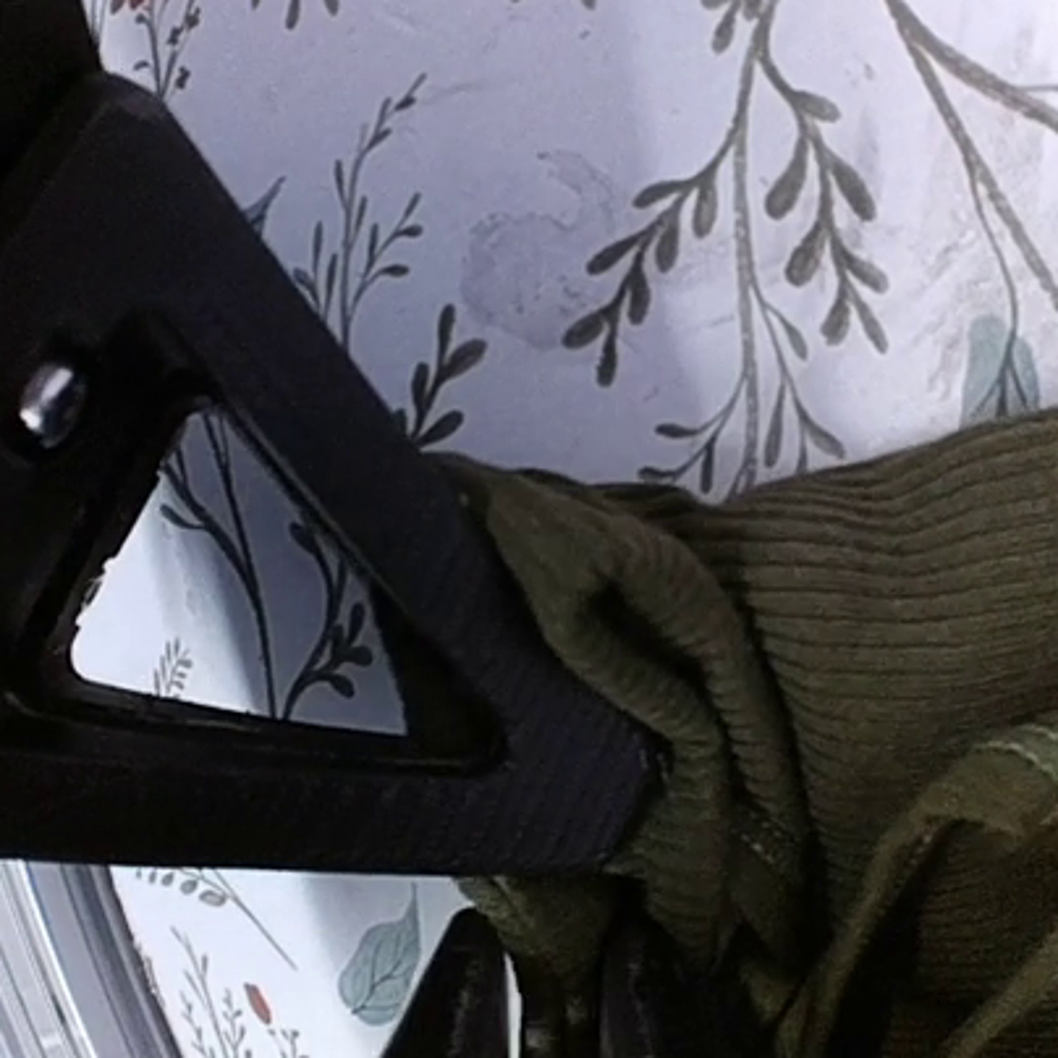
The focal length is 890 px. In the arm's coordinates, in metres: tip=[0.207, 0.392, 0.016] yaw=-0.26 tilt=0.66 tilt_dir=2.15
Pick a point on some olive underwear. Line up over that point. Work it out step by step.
Olive underwear: pixel (1012, 650)
Spot straight below the gripper: (555, 939)
Error right in the picture ≈ 0.047 m
Error up in the picture ≈ 0.037 m
Picture right, in the arm's axes = (cos(yaw), sin(yaw)) = (cos(-0.26), sin(-0.26)) = (0.966, -0.257)
Picture up, in the arm's axes = (-sin(yaw), cos(yaw)) = (0.257, 0.966)
Move = error right × picture right + error up × picture up = 0.047 × (0.966, -0.257) + 0.037 × (0.257, 0.966) = (0.055, 0.024) m
New position = tip + move = (0.207, 0.392) + (0.055, 0.024) = (0.262, 0.416) m
Distance to move = √(0.055² + 0.024²) = 0.060 m
Lined up before the move (within 0.02 m)? 0.060 ≥ 0.02, so no
